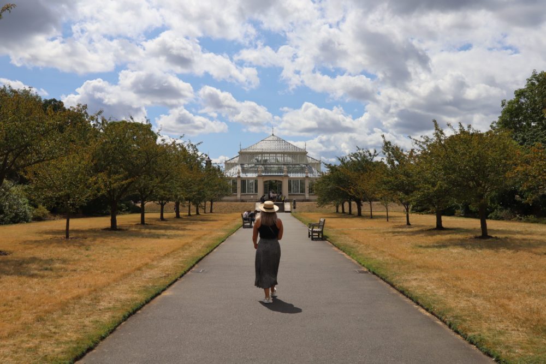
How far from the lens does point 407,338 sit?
239 inches

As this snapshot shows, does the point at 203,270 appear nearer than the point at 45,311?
No

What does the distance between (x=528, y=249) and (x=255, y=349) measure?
13.8m

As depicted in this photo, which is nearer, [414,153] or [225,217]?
[414,153]

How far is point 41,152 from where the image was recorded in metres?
16.1

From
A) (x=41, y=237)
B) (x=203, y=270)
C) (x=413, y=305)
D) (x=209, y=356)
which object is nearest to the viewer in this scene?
(x=209, y=356)

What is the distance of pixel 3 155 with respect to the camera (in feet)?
49.4

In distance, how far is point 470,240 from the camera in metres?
19.3

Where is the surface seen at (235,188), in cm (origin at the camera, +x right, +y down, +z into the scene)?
(-594, 103, 7525)

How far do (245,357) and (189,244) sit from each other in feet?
44.5

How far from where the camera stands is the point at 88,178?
70.9 ft

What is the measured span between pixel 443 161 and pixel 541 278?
9.13 meters

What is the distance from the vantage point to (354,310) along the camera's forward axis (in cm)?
756

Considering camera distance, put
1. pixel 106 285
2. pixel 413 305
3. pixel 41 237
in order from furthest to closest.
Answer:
1. pixel 41 237
2. pixel 106 285
3. pixel 413 305

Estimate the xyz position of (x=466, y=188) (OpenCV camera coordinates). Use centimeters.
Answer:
(780, 26, 1936)

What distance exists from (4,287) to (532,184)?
53.0 feet

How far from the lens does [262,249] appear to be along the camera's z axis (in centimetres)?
838

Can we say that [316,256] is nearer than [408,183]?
Yes

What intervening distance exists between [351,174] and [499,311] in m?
33.0

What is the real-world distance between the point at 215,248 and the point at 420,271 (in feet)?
27.1

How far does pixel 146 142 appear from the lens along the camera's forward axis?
90.8 ft

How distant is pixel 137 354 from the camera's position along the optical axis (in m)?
5.43

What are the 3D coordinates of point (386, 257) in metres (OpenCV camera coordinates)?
(3.38, 2.24, 14.26)
